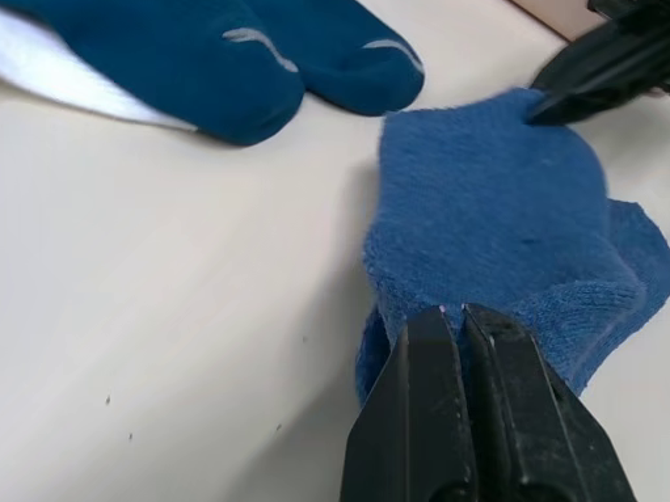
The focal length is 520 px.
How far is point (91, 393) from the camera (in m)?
0.133
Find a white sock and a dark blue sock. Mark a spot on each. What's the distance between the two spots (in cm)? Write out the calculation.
White sock: pixel (30, 55), depth ~ 18.6 cm
Dark blue sock: pixel (493, 212), depth ~ 17.4 cm
Difference across the image ~ 17.4 cm
Depth difference = 18.6 - 17.4 = 1.2 cm
Distance = sqrt(difference across the image**2 + depth difference**2) = sqrt(17.4**2 + 1.2**2) = 17.4 cm
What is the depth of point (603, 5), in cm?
25.0
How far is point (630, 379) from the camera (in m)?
0.192
